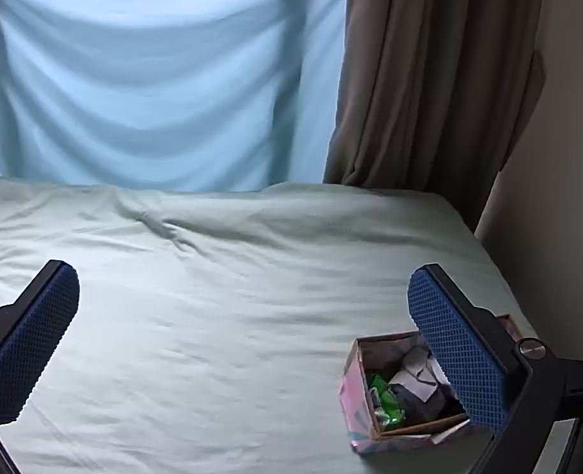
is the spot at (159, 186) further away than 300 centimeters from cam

No

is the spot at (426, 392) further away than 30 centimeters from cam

Yes

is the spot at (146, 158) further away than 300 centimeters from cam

No

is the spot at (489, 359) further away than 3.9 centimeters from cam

Yes

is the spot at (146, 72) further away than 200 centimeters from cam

No

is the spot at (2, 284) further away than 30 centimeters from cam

Yes

